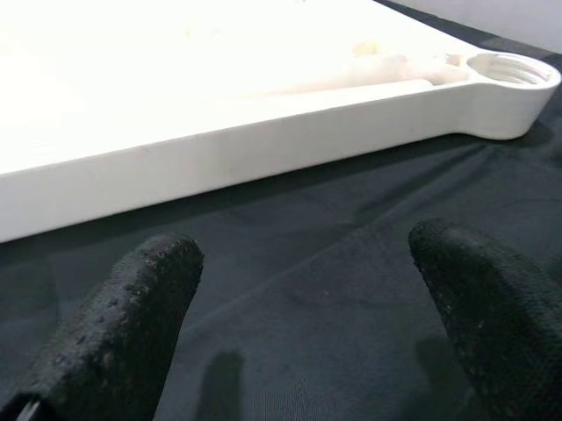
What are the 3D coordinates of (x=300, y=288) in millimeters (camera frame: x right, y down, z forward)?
(9, 37, 172)

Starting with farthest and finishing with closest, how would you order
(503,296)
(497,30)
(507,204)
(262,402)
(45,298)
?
(497,30), (507,204), (45,298), (262,402), (503,296)

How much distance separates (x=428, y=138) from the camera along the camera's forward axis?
0.257 m

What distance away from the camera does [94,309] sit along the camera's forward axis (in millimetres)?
61

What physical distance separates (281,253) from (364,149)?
99 millimetres

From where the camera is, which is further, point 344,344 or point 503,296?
point 344,344

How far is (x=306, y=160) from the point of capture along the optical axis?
227 millimetres

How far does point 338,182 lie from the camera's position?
23.2 centimetres

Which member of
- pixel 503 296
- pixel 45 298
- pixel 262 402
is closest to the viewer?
pixel 503 296

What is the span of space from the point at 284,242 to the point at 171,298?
0.117 metres

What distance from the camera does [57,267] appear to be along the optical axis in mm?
184

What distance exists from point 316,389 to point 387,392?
28mm

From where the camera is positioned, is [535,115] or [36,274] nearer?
[36,274]

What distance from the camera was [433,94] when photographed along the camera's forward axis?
22.7cm

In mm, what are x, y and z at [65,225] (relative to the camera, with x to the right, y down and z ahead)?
(-121, 8, 197)

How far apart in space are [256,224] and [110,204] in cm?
8.1

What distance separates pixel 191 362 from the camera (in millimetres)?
146

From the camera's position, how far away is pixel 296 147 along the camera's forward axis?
8.58 inches

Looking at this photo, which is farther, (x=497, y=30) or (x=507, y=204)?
(x=497, y=30)

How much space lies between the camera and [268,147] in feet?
0.689

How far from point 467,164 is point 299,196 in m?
0.124

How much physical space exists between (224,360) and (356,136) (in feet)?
0.510

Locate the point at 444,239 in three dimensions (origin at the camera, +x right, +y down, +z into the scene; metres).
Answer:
(0.040, 0.007, 0.088)
